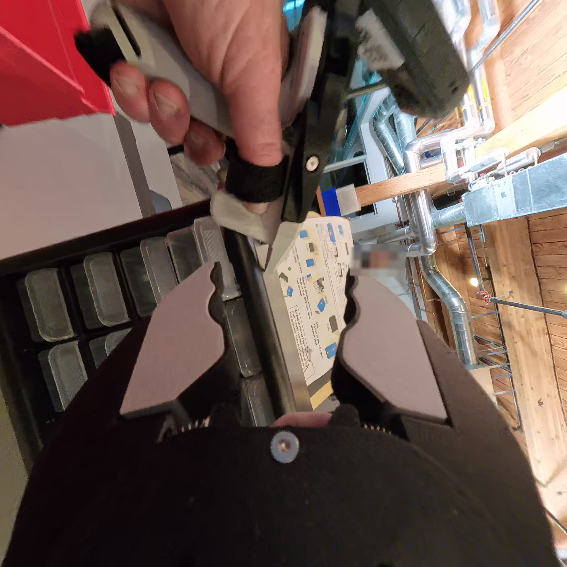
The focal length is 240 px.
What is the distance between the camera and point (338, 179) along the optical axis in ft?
14.075

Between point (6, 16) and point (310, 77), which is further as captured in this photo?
point (6, 16)

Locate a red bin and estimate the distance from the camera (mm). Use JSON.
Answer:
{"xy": [46, 76], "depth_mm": 182}

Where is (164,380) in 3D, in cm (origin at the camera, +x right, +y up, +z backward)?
(-3.3, -2.7, -6.6)

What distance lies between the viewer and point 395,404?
0.061 metres

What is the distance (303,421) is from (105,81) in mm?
184

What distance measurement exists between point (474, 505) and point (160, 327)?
0.090 metres

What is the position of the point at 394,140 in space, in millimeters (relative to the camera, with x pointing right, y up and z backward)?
(1547, 1995, -3310)

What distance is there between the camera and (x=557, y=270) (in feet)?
7.986

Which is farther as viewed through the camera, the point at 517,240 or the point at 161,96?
the point at 517,240

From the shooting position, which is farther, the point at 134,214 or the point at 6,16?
the point at 134,214

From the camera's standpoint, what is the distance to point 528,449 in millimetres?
2872

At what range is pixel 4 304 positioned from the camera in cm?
18.2

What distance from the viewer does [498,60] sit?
2.449 metres

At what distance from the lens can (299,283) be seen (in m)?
0.421

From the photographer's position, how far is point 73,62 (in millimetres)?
229

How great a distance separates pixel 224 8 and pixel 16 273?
22.0 cm

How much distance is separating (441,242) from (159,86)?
4.462 metres
